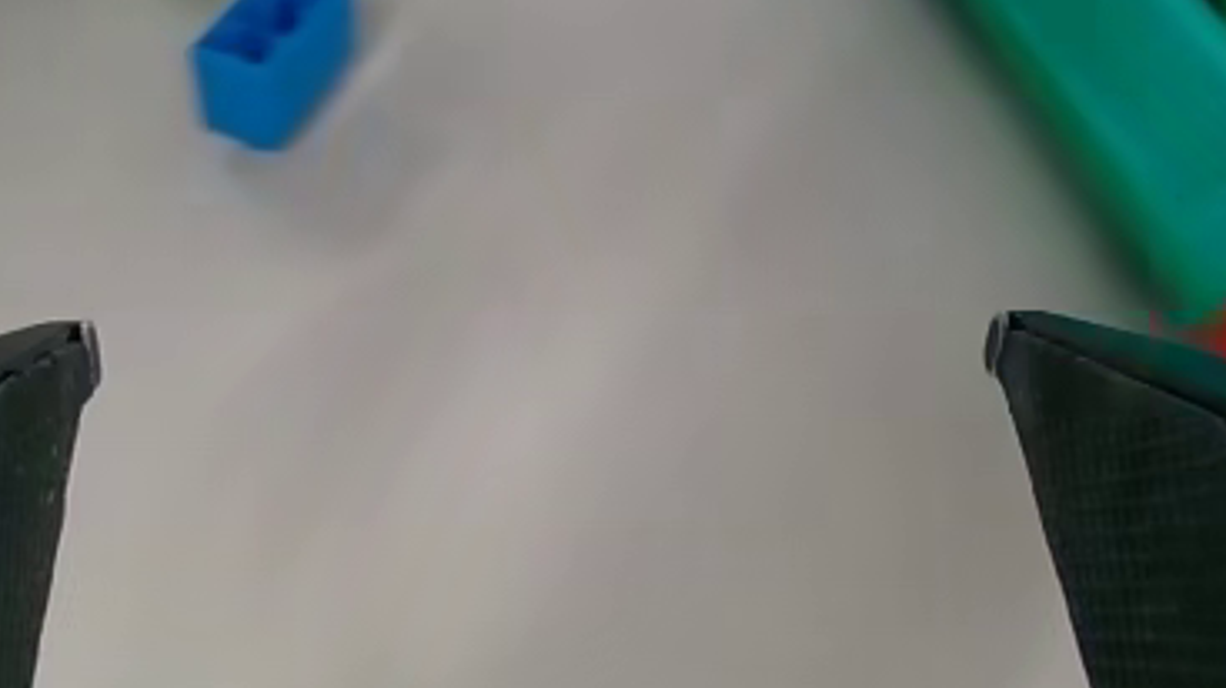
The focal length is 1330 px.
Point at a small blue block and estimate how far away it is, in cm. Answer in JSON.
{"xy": [275, 55], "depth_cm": 23.5}
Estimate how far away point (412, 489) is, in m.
0.202
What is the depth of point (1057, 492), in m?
0.094
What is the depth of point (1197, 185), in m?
0.208
